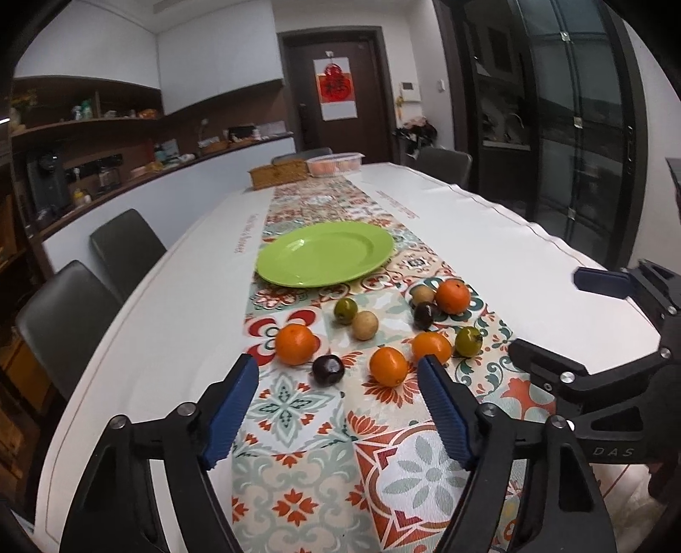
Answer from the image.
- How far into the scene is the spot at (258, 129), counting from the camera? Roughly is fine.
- Depth: 187 centimetres.
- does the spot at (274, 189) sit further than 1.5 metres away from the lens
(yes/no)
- no
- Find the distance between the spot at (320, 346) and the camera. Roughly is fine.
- Roughly 26 centimetres from the viewpoint.
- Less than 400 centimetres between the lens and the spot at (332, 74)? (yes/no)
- yes
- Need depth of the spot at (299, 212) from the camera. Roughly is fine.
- Approximately 67 centimetres.
